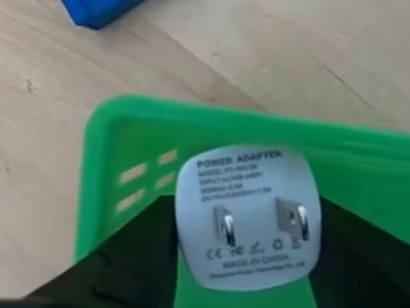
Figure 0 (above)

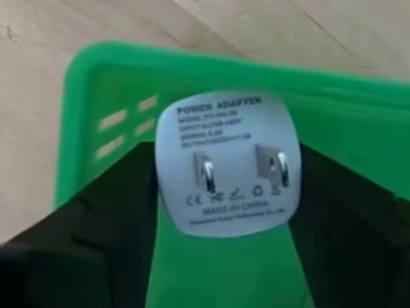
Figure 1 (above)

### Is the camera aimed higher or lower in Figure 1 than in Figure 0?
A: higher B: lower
B: lower

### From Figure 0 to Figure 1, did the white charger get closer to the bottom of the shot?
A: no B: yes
A: no

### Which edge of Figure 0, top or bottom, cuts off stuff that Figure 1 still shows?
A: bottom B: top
A: bottom

